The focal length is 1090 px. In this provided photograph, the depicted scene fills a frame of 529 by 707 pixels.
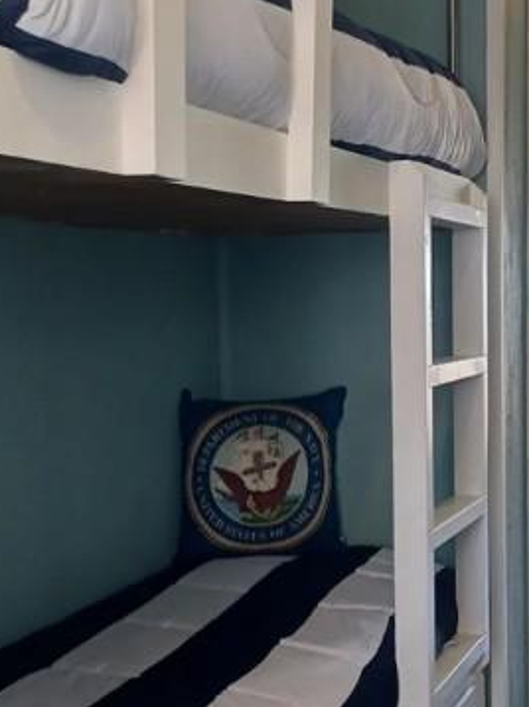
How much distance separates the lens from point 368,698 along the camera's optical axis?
1677mm

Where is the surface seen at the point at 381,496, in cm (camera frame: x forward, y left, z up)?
(245, -27, -33)

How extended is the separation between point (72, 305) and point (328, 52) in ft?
2.91

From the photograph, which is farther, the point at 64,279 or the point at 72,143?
the point at 64,279

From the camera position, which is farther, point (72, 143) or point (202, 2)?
point (202, 2)

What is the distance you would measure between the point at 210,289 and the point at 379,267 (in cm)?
43

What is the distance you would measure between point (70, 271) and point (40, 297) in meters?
0.12

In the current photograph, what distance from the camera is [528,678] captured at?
2.51 metres

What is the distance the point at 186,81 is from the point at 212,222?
0.88 meters

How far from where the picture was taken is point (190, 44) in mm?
1209

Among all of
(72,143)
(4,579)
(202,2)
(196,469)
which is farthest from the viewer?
(196,469)

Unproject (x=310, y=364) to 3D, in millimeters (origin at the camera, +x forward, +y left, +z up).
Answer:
(2525, -108, -27)

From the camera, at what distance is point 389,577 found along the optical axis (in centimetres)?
215

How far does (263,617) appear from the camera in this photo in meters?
1.95

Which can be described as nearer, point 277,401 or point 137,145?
point 137,145

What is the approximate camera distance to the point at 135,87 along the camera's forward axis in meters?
1.09

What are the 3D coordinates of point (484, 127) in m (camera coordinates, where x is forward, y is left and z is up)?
(2.24, -0.45, 0.46)

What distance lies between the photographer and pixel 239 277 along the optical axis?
103 inches

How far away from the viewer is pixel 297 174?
4.82 ft

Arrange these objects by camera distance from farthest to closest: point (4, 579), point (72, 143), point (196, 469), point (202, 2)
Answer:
point (196, 469) > point (4, 579) > point (202, 2) > point (72, 143)

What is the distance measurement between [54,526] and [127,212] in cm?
64

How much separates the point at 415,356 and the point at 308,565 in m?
0.70

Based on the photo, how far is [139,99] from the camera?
109 centimetres
